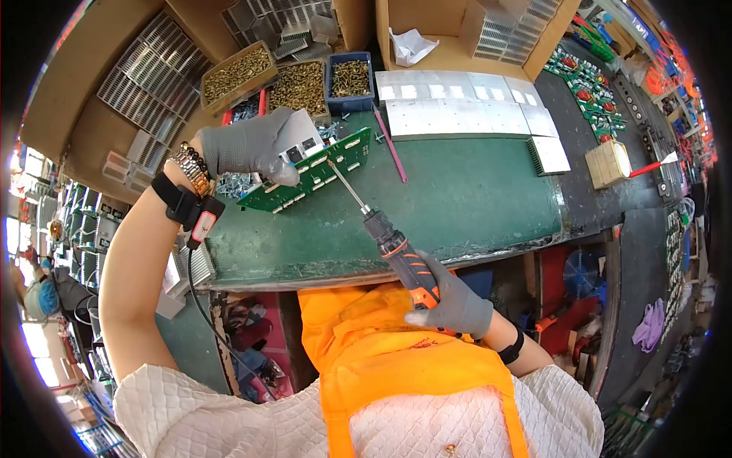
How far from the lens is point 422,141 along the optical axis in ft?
1.384

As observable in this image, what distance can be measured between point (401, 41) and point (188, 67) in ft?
1.853

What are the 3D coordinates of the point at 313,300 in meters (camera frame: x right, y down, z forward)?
(-0.119, 0.179, 0.498)

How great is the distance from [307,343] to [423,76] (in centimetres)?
65.8

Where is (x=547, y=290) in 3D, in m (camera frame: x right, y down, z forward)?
(0.774, 0.298, 0.747)

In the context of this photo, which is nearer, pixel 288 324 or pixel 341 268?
pixel 341 268

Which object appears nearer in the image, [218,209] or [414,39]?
[218,209]

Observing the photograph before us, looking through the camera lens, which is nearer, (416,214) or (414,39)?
(416,214)

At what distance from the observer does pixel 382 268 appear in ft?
1.295

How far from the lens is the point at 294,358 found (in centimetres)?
76.0

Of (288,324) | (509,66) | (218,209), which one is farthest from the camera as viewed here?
(288,324)

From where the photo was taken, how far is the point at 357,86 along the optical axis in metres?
0.433

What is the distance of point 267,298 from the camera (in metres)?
0.779

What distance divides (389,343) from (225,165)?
0.330m

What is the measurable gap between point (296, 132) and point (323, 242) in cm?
19.6

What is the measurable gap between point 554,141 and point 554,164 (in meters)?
0.069

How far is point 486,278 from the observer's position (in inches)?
21.13

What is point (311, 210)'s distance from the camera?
16.39 inches

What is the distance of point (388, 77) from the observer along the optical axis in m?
0.430

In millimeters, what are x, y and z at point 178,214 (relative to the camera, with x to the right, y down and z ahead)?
(-194, -7, 185)

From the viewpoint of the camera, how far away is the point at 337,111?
17.17 inches

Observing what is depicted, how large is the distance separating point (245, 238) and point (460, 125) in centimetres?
47.2

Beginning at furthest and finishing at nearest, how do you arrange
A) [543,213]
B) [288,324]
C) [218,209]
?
[288,324] > [543,213] > [218,209]
